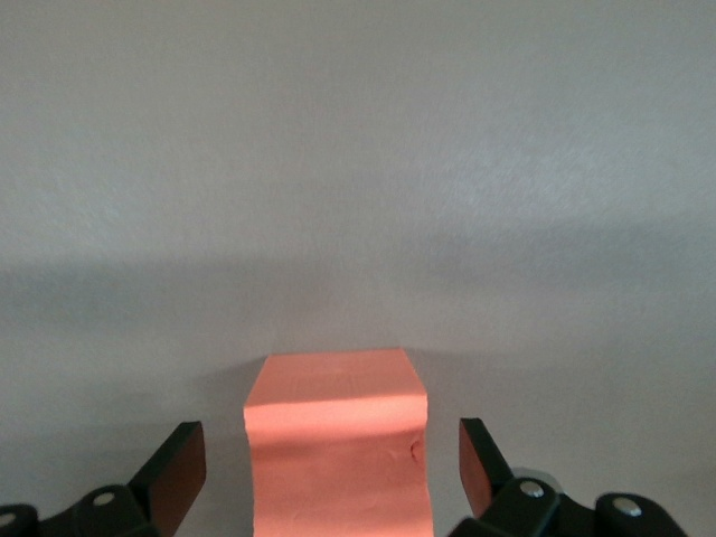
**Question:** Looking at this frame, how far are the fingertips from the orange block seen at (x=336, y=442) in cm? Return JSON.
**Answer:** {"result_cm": 2.2}

